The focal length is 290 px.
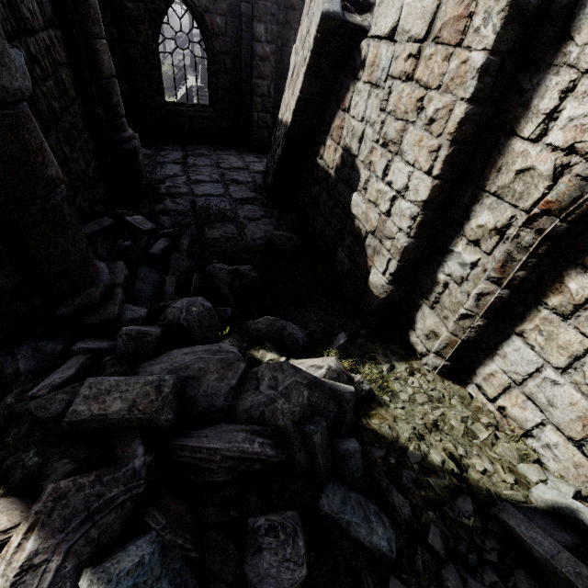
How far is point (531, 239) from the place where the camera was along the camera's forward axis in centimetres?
249

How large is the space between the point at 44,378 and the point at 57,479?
1070 millimetres

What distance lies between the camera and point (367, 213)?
13.1 feet

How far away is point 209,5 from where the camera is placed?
29.1ft

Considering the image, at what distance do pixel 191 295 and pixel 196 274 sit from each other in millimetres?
559

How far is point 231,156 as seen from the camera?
1041 cm

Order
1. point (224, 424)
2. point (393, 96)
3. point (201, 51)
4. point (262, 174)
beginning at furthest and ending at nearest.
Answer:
point (201, 51) > point (262, 174) > point (393, 96) > point (224, 424)

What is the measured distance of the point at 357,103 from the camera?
4488 mm

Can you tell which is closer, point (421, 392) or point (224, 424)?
point (224, 424)

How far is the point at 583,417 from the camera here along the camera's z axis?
8.15 ft

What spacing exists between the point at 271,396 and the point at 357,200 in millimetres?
3014

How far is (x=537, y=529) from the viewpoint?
7.11 feet

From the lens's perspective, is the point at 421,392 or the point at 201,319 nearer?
the point at 201,319

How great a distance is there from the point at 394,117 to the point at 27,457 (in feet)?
14.3

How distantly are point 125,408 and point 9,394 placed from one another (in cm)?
121

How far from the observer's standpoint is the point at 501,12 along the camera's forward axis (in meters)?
2.15

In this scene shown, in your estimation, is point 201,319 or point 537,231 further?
point 201,319

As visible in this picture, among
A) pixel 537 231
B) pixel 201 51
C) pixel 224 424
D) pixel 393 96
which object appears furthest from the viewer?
pixel 201 51

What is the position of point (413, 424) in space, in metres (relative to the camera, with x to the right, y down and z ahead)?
(1.24, 1.35, 3.05)

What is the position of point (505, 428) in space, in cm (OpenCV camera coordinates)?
(222, 141, 308)

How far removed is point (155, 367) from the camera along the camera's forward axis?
243 cm

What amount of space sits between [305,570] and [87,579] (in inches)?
40.1

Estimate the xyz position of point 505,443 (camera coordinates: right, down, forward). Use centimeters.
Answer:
(216, 152, 300)
